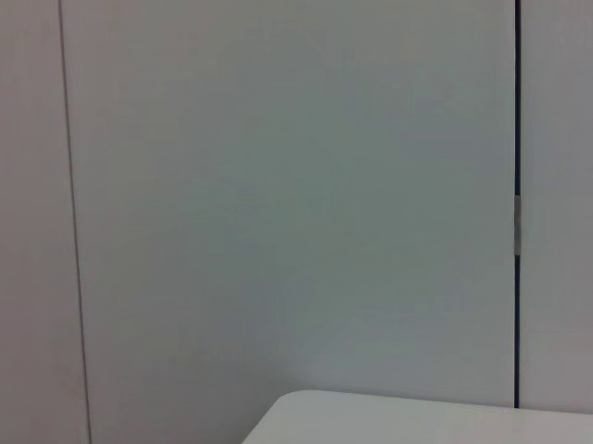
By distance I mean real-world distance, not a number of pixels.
How far is point (307, 307) away from point (574, 209)? A rough figure will do. Answer in a sentence.
Answer:
Point (574, 209) lies at a distance from point (307, 307) of about 0.22 m.
If I drew a straight line from point (83, 291) to point (233, 25), how long would it be? A rough figure will do. Answer in a sentence.
Answer:
Point (233, 25) lies at a distance from point (83, 291) of about 0.30 m.
how far away is point (307, 307) from the camera in this shot
A rough figure will do. Answer in a sentence.
Answer:
In camera coordinates, point (307, 307) has a depth of 0.49 m.
depth from camera for point (383, 224)
A rough figure will do. Answer in a sentence.
Answer:
The distance between the lens and point (383, 224) is 0.45 m.
Estimate the camera's range to point (67, 386). A rough figure will do. Answer in a sentence.
Answer:
The scene depth at point (67, 386) is 0.59 m.
What distance is point (574, 209) from the camera at? A rough figure will do. Answer in a sentence.
Answer:
The z-distance from the camera to point (574, 209) is 0.41 m.
i need the depth for point (83, 291)
A rough figure will do. Answer in a sentence.
Answer:
Point (83, 291) lies at roughly 0.57 m from the camera.
